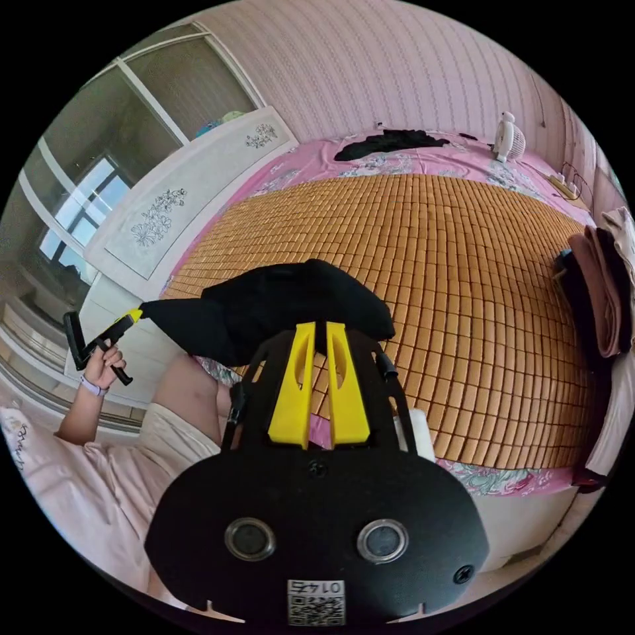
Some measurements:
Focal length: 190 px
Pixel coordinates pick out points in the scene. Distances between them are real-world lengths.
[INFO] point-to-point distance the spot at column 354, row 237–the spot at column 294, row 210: 14.0 inches
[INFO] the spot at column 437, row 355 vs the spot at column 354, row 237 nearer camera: the spot at column 437, row 355
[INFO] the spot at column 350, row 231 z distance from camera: 20.1 inches
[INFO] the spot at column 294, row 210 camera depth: 26.8 inches
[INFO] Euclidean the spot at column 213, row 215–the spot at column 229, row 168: 17.0 inches
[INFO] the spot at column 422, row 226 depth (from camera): 16.9 inches
